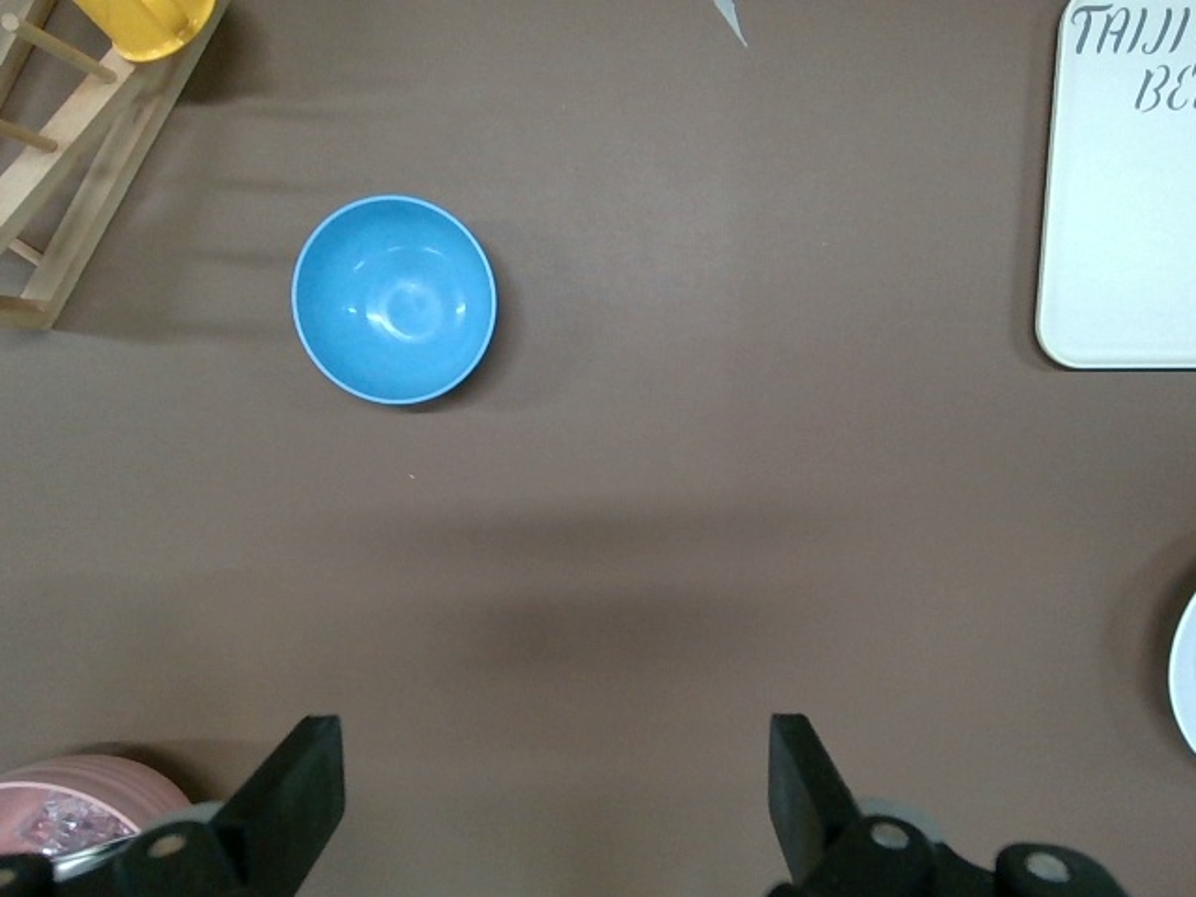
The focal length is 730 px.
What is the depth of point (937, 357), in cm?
52.8
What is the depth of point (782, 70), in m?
0.501
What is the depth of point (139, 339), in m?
0.528
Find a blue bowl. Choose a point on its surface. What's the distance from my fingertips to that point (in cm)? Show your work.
Where the fingertips would meet: pixel (558, 730), depth ≈ 16.4 cm
Blue bowl: pixel (393, 288), depth ≈ 50.9 cm
Forward = object depth − fingertip depth = 50.9 − 16.4 = 34.5 cm
Right of the fingertips ≈ -13.8 cm
Down from the fingertips ≈ -18.1 cm
Straight-line distance = √(forward² + right² + down²) = √(34.5² + (-13.8)² + (-18.1)²) = 41.3 cm
